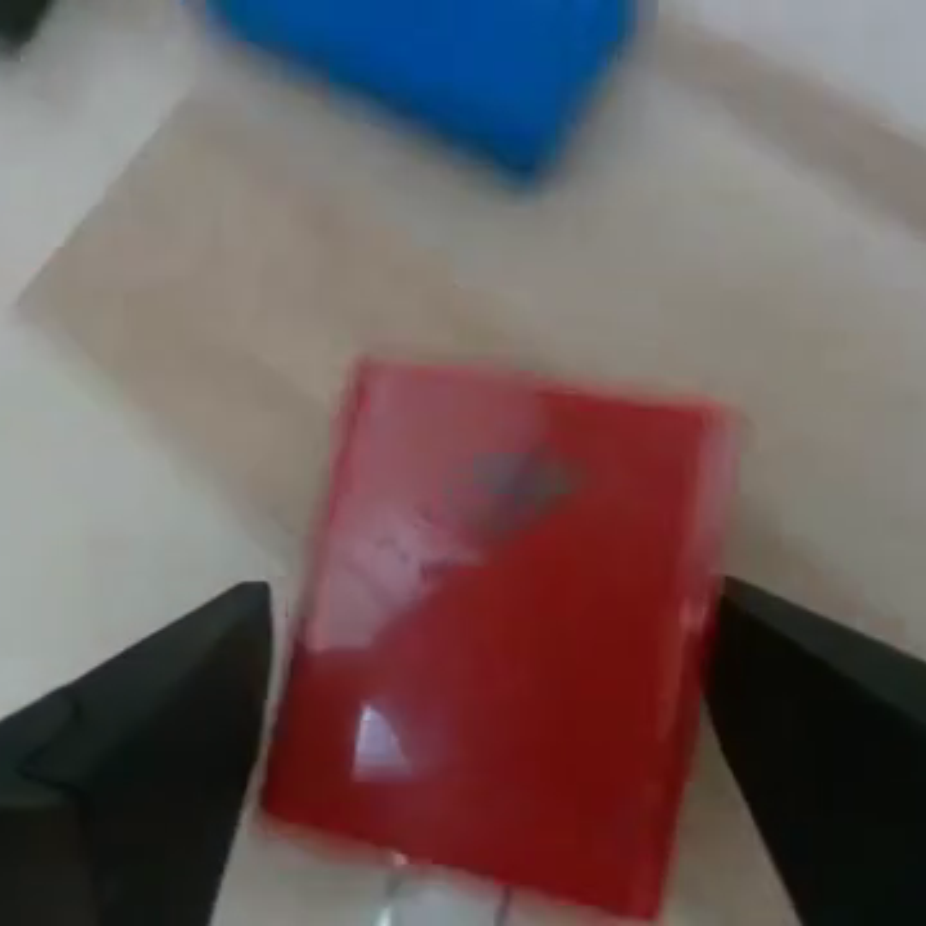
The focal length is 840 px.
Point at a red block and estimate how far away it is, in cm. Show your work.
Location: (490, 721)
Edges: (457, 868), (556, 384)
Apparent size = √((556 - 457)² + (868 - 384)²) = 494 px
Physical size ≈ 5.1 cm
Distance from the camera = focal length · physical size / apparent size = 840 · 5.1 / 494 = 8.7 cm
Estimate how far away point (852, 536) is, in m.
0.11
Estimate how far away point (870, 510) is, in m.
0.11
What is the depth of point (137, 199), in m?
0.14
